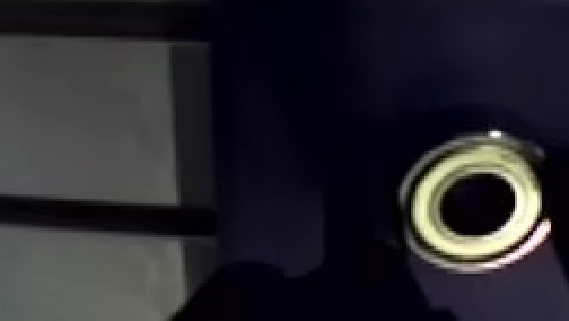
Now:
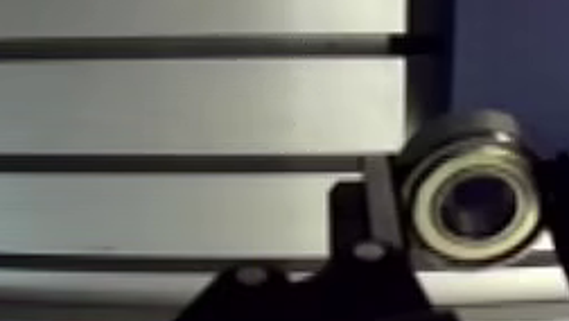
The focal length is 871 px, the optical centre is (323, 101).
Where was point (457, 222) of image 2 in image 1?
moved
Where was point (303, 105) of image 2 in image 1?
[43, 288]
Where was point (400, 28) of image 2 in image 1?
[171, 197]
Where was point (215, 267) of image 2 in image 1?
out of view
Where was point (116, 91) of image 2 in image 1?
out of view
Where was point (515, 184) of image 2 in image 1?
moved
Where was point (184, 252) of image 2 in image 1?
out of view
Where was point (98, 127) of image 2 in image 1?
out of view
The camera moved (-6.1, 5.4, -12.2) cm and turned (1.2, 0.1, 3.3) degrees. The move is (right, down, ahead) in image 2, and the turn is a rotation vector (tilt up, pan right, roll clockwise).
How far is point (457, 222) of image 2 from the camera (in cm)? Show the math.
Match in image 1: it moved, so can't triangulate
Estimated depth ≈ 17.9 cm
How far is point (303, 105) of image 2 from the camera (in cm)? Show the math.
Match in image 1: (43, 288)
Lens distortion: too large to triangulate
Estimated depth ≈ 33.0 cm
